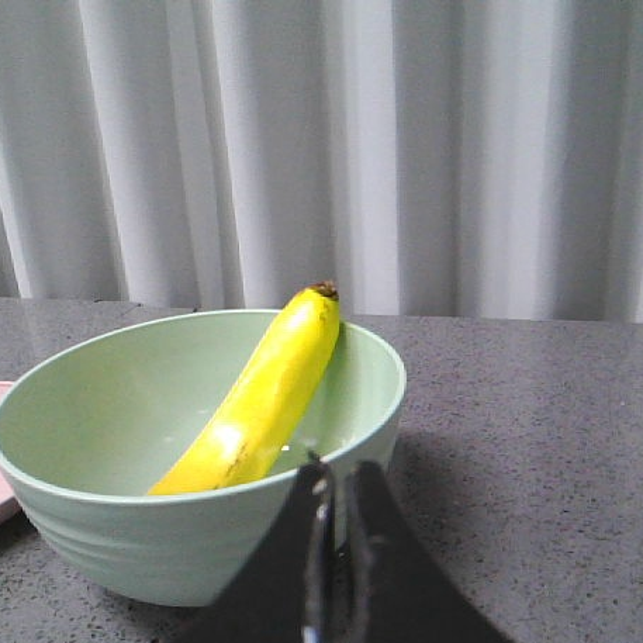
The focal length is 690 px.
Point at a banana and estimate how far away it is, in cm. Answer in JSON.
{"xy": [251, 425], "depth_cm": 35.3}
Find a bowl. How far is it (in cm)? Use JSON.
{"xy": [94, 422], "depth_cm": 38.6}
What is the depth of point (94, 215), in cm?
77.1
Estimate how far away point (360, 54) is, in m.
0.624
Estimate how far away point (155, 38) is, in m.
0.685
